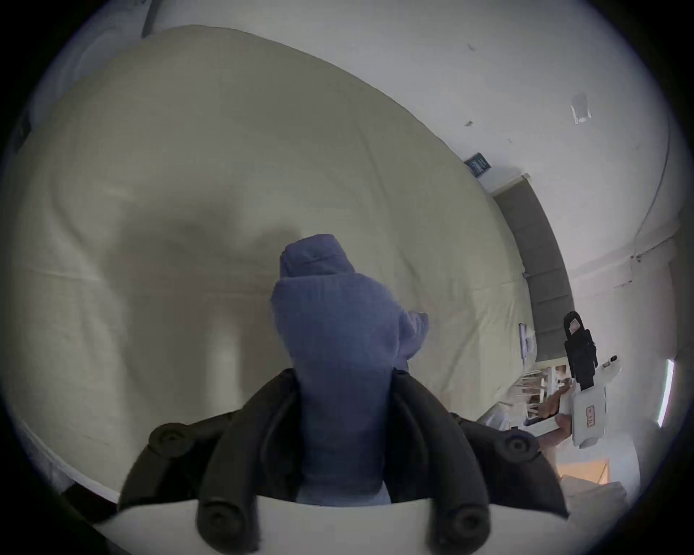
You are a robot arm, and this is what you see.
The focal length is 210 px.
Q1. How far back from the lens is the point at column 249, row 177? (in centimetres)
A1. About 20 centimetres.

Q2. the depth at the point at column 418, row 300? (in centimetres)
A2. Looks like 30 centimetres.

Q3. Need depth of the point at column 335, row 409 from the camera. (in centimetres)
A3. It's roughly 8 centimetres from the lens.

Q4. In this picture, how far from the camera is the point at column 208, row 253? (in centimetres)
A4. It's about 16 centimetres away.

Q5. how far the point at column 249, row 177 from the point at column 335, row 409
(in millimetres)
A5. Approximately 236 millimetres.

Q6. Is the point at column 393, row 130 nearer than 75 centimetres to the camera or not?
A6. yes

